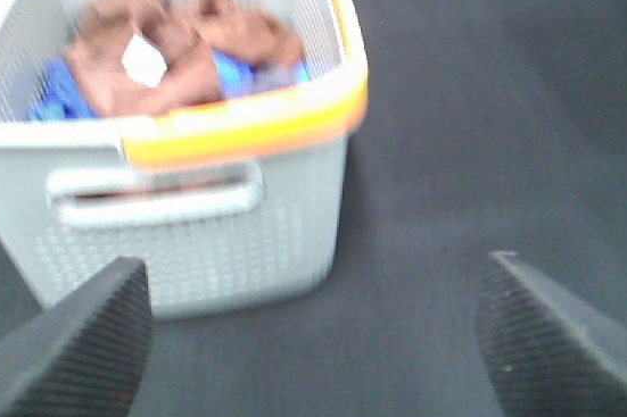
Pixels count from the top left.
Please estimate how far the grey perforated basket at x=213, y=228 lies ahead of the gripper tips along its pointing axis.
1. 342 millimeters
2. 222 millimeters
2
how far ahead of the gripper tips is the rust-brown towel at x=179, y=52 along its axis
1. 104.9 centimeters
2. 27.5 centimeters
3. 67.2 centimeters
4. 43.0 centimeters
4
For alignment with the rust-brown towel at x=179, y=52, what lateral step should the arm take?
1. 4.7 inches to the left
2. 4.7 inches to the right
1
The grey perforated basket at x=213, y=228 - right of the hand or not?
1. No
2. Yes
1
